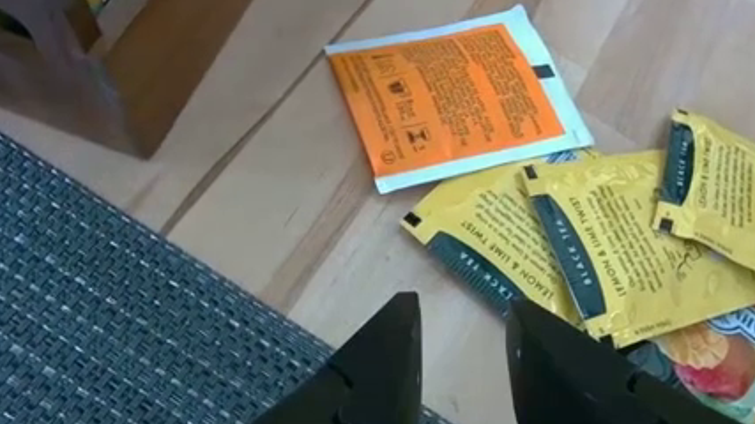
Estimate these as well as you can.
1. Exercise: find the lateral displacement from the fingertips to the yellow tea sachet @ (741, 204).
About 104 millimeters to the right.
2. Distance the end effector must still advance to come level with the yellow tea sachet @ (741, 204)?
Something like 95 millimeters.
